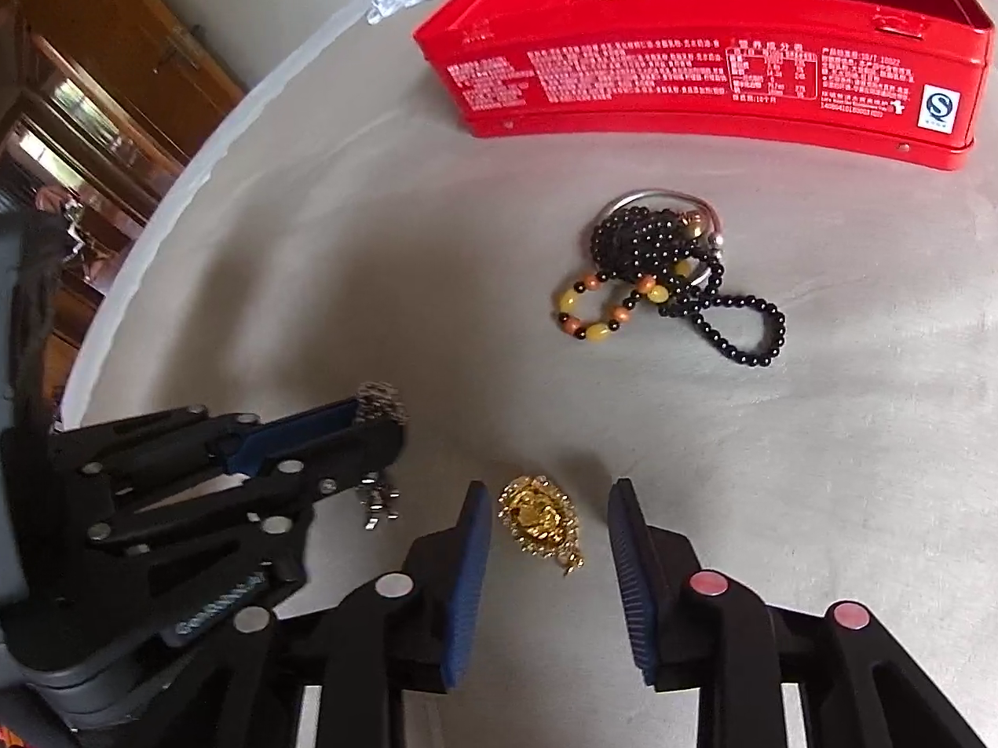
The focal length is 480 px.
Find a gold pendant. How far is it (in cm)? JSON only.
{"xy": [538, 509], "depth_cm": 13.3}
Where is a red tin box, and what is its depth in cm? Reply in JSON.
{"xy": [729, 13], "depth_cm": 12.3}
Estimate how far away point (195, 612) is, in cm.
6.6
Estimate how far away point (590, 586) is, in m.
0.123
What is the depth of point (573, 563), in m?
0.126
